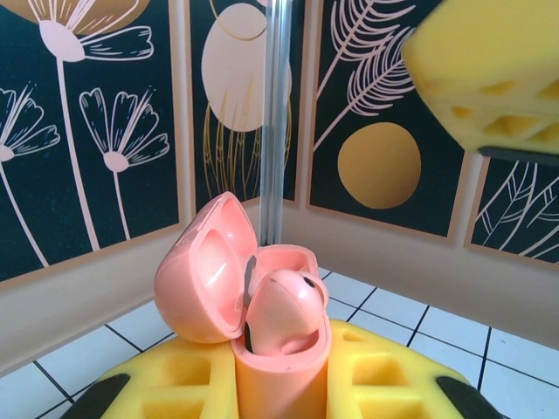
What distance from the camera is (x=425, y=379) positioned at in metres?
0.06

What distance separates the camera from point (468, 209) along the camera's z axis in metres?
0.63

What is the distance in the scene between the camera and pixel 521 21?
63mm

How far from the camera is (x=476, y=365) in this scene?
492mm

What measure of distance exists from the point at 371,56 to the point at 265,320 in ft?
2.30

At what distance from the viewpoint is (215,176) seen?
2.361 ft

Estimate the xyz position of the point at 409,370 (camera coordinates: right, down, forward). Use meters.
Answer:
(0.025, 0.030, 0.064)

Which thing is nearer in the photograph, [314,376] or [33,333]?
[314,376]

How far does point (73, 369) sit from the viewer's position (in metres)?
0.45

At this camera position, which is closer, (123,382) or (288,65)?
(123,382)

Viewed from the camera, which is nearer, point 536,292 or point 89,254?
point 89,254

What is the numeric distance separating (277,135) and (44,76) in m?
0.48

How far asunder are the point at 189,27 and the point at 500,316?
0.76 meters

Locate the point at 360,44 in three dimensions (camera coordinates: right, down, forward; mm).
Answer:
(162, -326, 672)

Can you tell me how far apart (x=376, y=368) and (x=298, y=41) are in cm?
78.4

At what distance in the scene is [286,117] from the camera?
0.81 metres

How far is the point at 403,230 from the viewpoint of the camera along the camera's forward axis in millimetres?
708

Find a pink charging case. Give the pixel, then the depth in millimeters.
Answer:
(281, 371), 65 millimeters
